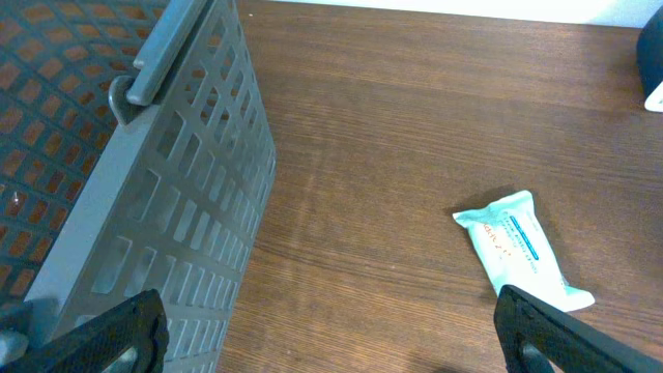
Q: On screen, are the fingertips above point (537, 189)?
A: No.
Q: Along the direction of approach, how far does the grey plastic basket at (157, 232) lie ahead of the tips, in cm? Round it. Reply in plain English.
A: Only counting the approach direction, the grey plastic basket at (157, 232) is forward of the fingertip plane by 9cm.
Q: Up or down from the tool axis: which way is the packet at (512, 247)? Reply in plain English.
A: To aim directly at the packet at (512, 247), the end effector must shift, in its own frame, down.
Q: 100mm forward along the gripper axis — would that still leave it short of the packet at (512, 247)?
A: Yes.
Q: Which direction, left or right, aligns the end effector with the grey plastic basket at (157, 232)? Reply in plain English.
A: Measured against the claw, the grey plastic basket at (157, 232) lies left.
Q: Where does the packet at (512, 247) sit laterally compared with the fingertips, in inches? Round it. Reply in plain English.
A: Laterally, the packet at (512, 247) lies away from the gripper tips by 7in right.
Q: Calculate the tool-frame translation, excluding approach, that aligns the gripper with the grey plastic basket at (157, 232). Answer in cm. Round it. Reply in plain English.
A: To line the gripper up with the grey plastic basket at (157, 232) in its own frame, it should move 10cm left and 3cm down.
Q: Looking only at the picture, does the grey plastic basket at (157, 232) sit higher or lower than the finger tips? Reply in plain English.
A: In the picture, the grey plastic basket at (157, 232) appears higher than the finger tips.
